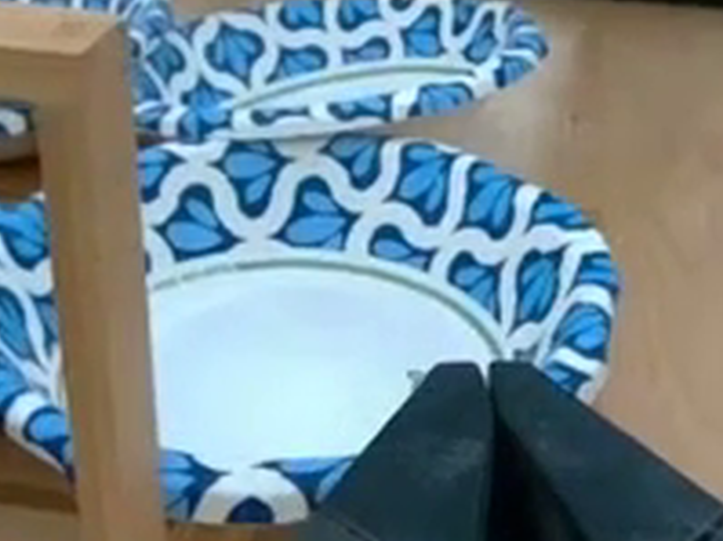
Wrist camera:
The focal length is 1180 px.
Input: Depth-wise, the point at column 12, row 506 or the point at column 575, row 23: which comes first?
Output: The closer one is the point at column 12, row 506.
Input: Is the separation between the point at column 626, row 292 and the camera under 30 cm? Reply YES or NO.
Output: NO.
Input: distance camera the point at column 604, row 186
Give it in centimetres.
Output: 50.2 cm.
